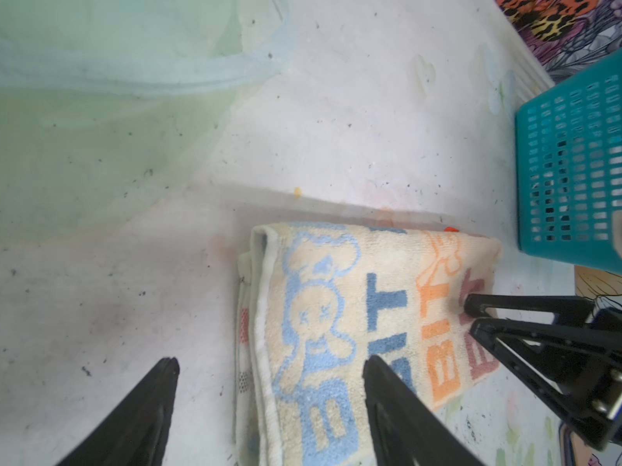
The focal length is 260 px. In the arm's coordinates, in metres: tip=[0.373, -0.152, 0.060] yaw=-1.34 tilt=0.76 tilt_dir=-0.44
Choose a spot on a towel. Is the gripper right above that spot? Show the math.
Towel: at (347, 292)
Going straight down, the gripper lands at: (222, 339)
Gap right in the image: about 0.069 m
Gap up in the image: about 0.020 m
Image right, in the arm's axes = (cos(yaw), sin(yaw)) = (cos(-1.34), sin(-1.34)) = (0.229, -0.973)
Image up, in the arm's axes = (-sin(yaw), cos(yaw)) = (0.973, 0.229)
Move = gap right * image right + gap up * image up = 0.069 * (0.229, -0.973) + 0.020 * (0.973, 0.229) = (0.035, -0.063) m
New position = tip + move = (0.373, -0.152) + (0.035, -0.063) = (0.408, -0.215) m
Length of the move = sqrt(0.035^2 + (-0.063)^2) = 0.072 m
Lined up (within 0.02 m)? 0.072 >= 0.02, so no
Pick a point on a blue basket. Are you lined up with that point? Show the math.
Blue basket: at (580, 157)
Going straight down, the gripper lands at: (222, 339)
Gap right in the image: about 0.399 m
Gap up in the image: about 0.139 m
Image right, in the arm's axes = (cos(yaw), sin(yaw)) = (cos(-1.34), sin(-1.34)) = (0.229, -0.973)
Image up, in the arm's axes = (-sin(yaw), cos(yaw)) = (0.973, 0.229)
Move = gap right * image right + gap up * image up = 0.399 * (0.229, -0.973) + 0.139 * (0.973, 0.229) = (0.227, -0.356) m
New position = tip + move = (0.373, -0.152) + (0.227, -0.356) = (0.600, -0.508) m
Length of the move = sqrt(0.227^2 + (-0.356)^2) = 0.422 m
Lined up (within 0.02 m)? 0.422 >= 0.02, so no
